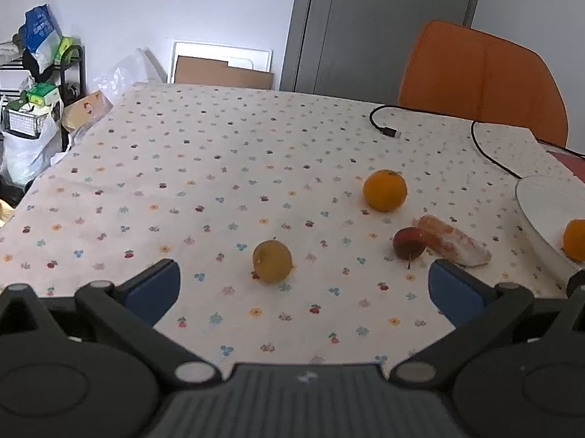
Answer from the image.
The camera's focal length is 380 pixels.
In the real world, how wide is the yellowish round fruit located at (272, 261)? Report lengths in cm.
2.6 centimeters
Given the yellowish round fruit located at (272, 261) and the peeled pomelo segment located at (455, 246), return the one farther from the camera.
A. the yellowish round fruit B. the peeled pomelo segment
B
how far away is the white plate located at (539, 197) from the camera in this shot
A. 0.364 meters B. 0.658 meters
A
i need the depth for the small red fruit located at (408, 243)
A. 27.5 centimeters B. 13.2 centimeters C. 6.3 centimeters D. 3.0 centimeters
A
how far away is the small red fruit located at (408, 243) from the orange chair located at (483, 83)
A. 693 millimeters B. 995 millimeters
A
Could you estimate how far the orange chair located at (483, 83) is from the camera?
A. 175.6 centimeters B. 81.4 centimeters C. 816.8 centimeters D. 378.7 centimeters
B
